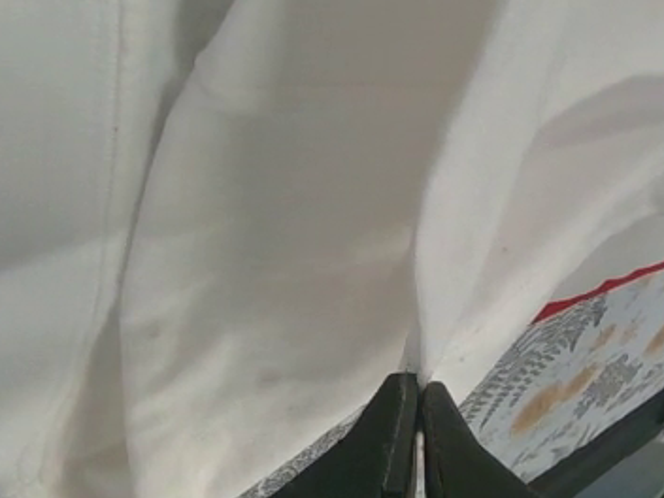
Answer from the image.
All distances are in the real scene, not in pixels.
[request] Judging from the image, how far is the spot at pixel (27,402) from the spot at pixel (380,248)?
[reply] ~86 millimeters
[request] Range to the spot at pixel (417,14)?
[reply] ~143 millimeters
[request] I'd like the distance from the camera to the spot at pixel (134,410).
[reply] ~168 millimeters
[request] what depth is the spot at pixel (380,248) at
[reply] ~184 millimeters
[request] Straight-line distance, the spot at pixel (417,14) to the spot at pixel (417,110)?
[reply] ~23 millimeters
